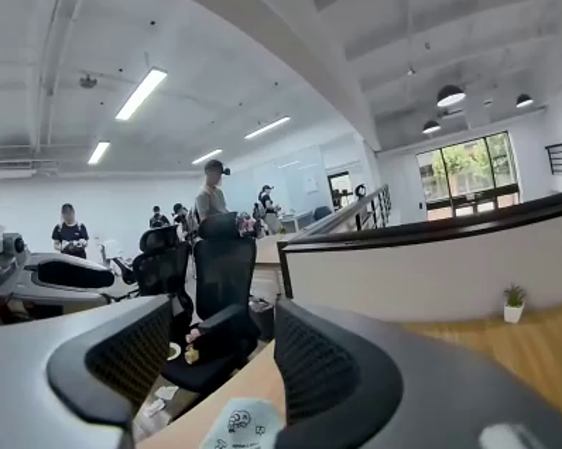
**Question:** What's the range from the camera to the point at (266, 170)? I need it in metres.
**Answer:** 5.98 m

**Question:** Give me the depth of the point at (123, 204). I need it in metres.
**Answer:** 4.71 m

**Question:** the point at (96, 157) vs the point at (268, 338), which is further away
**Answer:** the point at (96, 157)

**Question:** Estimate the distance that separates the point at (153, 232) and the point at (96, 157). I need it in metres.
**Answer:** 3.73 m

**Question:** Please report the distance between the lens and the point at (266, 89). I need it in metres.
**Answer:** 4.25 m

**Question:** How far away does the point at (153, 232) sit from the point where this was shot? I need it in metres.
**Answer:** 1.25 m

